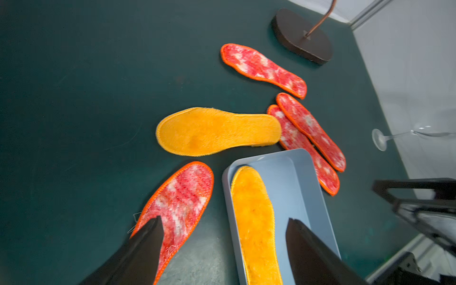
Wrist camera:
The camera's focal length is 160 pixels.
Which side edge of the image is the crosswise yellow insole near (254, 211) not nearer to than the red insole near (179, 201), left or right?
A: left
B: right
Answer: A
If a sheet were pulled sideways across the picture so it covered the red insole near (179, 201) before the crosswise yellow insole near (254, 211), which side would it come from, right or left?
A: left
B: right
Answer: A
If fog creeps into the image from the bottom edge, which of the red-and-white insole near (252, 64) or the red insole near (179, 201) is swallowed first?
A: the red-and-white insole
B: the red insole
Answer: B
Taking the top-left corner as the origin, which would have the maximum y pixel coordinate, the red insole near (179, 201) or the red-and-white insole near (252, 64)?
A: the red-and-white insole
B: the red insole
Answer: B
